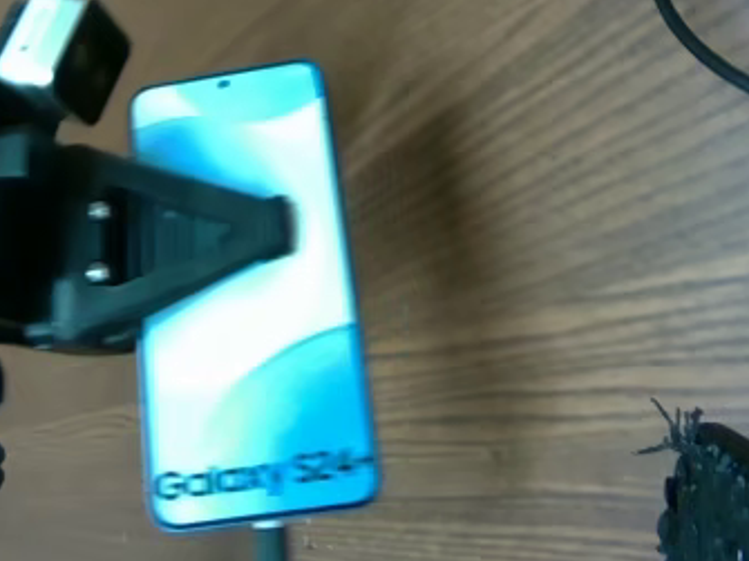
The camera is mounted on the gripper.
State the distance between the gripper fingertips and the phone. Give it in cm. Approximately 14.8 centimeters.
